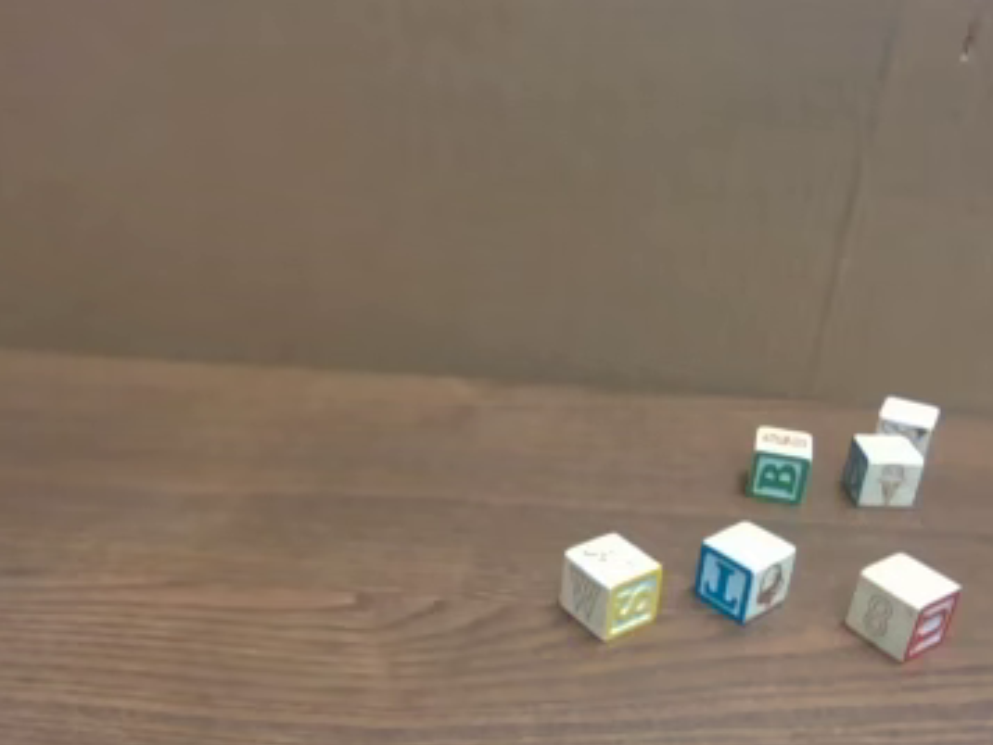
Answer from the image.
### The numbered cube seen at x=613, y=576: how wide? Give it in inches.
Side to side, the width of the numbered cube seen at x=613, y=576 is about 1.8 inches.

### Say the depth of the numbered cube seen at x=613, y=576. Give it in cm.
Relative to the camera, the numbered cube seen at x=613, y=576 sits at a depth of 37.5 centimetres.

